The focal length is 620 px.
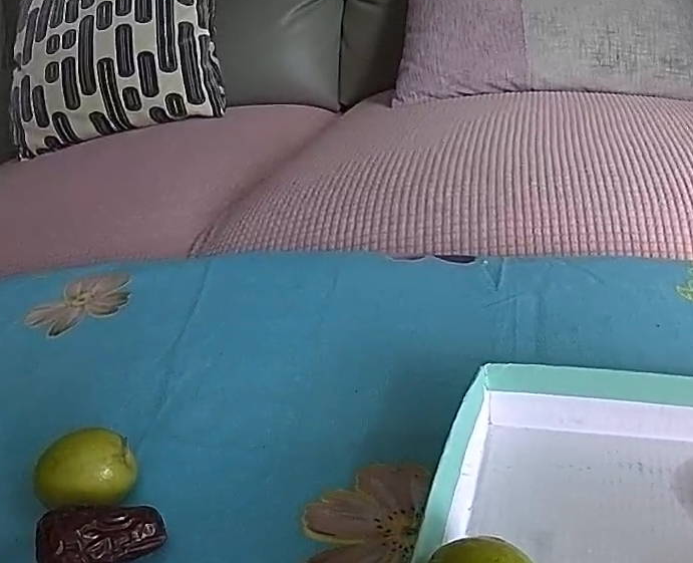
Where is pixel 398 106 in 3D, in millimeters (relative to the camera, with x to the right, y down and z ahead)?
(62, -218, 740)

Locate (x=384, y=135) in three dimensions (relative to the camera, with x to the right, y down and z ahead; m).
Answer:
(0.038, -0.152, 0.625)

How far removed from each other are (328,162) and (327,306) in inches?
10.63

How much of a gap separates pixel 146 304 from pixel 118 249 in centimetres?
17.9

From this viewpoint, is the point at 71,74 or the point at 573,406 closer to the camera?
the point at 573,406

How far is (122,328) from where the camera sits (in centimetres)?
37.8

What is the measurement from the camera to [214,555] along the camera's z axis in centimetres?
21.6

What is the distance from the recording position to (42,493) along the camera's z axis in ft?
0.782

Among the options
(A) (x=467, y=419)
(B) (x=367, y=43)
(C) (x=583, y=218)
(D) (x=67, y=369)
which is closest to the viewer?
(A) (x=467, y=419)

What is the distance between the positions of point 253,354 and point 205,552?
12.5 cm

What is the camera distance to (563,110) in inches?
23.77

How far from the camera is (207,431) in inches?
11.03

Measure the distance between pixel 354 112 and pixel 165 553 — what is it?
66.2 centimetres

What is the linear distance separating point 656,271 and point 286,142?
0.581 m

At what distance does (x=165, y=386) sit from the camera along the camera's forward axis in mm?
315

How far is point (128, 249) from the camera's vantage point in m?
0.551

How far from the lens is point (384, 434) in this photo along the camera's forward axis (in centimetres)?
26.0

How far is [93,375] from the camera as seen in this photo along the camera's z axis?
33.8 centimetres

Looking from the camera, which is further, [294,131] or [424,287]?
[294,131]

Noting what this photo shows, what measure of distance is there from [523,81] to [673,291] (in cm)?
44.8

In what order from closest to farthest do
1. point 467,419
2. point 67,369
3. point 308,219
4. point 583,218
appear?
point 467,419
point 67,369
point 583,218
point 308,219

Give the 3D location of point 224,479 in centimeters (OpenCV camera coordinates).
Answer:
(-5.3, 8.3, 25.1)

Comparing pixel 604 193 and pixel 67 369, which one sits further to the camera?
pixel 604 193
